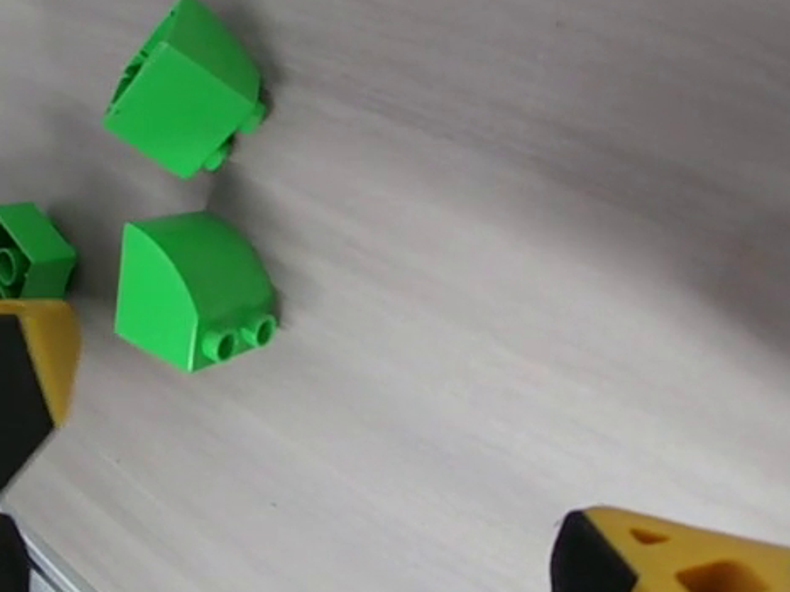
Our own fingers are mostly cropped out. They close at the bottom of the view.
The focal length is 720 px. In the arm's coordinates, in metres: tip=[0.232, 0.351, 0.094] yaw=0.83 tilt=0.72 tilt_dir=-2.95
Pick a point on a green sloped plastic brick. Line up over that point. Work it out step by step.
Green sloped plastic brick: at (195, 288)
Spot straight below the gripper: (514, 394)
Gap right in the image ≈ -0.071 m
Gap up in the image ≈ 0.023 m
Image right, in the arm's axes = (cos(yaw), sin(yaw)) = (cos(0.83), sin(0.83)) = (0.675, 0.738)
Image up, in the arm's axes = (-sin(yaw), cos(yaw)) = (-0.738, 0.675)
Move = gap right × image right + gap up × image up = -0.071 × (0.675, 0.738) + 0.023 × (-0.738, 0.675) = (-0.065, -0.037) m
Target = tip + move = (0.232, 0.351) + (-0.065, -0.037) = (0.167, 0.314) m
Distance to move = √((-0.065)² + (-0.037)²) = 0.075 m
Lined up already (within 0.02 m)? 0.075 ≥ 0.02, so no
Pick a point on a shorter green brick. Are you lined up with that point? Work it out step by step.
Shorter green brick: at (26, 259)
Spot straight below the gripper: (514, 394)
Gap right in the image ≈ -0.161 m
Gap up in the image ≈ 0.022 m
Image right, in the arm's axes = (cos(yaw), sin(yaw)) = (cos(0.83), sin(0.83)) = (0.675, 0.738)
Image up, in the arm's axes = (-sin(yaw), cos(yaw)) = (-0.738, 0.675)
Move = gap right × image right + gap up × image up = -0.161 × (0.675, 0.738) + 0.022 × (-0.738, 0.675) = (-0.125, -0.104) m
Target = tip + move = (0.232, 0.351) + (-0.125, -0.104) = (0.107, 0.247) m
Distance to move = √((-0.125)² + (-0.104)²) = 0.163 m
Lined up (within 0.02 m)? 0.163 ≥ 0.02, so no
